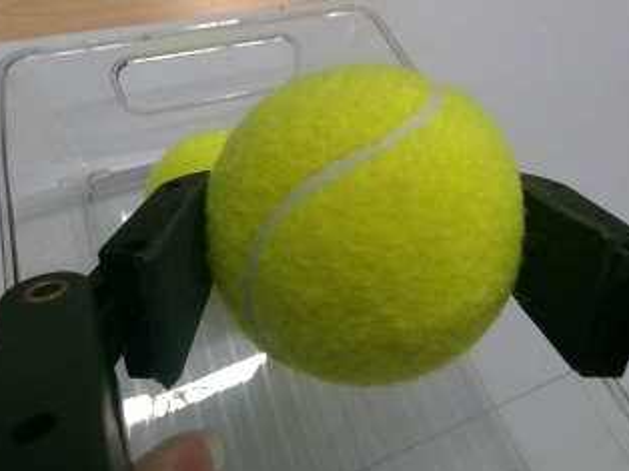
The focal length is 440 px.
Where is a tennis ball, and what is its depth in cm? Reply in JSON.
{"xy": [363, 195], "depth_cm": 7.6}
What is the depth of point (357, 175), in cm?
7.6
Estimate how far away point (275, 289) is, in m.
0.083
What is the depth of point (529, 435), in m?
0.192
